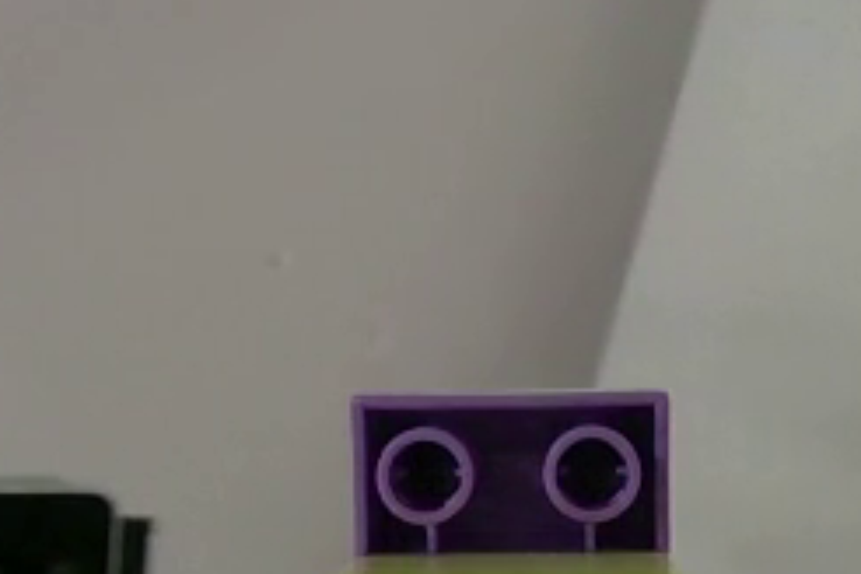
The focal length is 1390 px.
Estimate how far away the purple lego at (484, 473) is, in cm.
13.7
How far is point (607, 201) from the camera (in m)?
0.792
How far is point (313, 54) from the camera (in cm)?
72.3
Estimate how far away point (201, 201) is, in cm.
71.6
